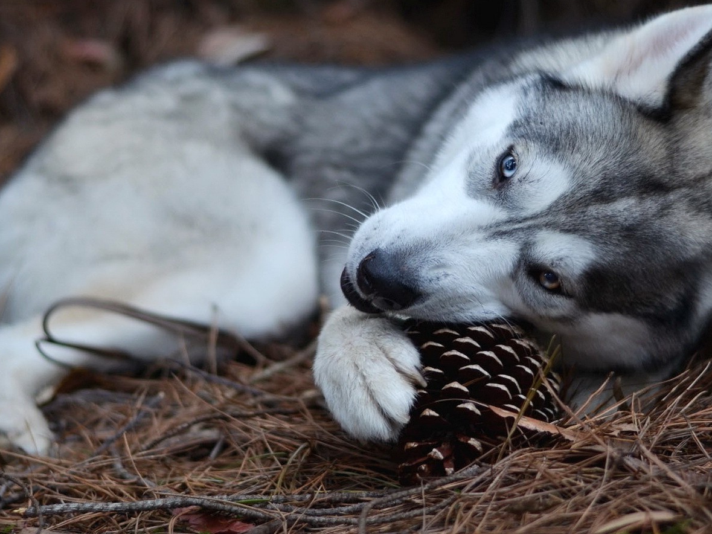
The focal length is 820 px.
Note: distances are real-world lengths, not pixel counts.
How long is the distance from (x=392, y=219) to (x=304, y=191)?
4.84ft

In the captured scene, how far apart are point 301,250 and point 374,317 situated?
1.15 m

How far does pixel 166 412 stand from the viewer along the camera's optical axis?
328 cm

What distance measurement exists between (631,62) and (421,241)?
1.05 meters

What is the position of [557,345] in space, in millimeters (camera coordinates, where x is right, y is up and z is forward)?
(712, -276, 2863)

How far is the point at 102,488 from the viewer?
8.96ft

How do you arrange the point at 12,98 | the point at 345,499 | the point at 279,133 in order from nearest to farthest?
the point at 345,499 < the point at 279,133 < the point at 12,98

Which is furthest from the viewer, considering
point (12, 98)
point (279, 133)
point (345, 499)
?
point (12, 98)

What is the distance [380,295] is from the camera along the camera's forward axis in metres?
2.61

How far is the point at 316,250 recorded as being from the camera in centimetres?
400

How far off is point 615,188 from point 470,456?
0.98 metres

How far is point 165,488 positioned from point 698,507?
1577 mm

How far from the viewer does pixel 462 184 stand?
2.79m

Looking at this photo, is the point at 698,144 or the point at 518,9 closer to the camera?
the point at 698,144

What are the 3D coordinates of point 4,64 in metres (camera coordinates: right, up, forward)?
(-2.40, 1.40, 5.79)

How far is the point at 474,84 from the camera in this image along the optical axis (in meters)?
3.64

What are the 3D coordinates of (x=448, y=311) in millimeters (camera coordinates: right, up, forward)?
(302, -144, 2663)

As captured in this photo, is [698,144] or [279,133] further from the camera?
[279,133]

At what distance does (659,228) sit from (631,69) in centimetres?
61

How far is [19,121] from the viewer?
581 centimetres

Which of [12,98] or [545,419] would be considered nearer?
[545,419]

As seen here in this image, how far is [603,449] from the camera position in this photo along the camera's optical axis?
2319 millimetres

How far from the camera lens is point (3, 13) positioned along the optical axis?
5956mm
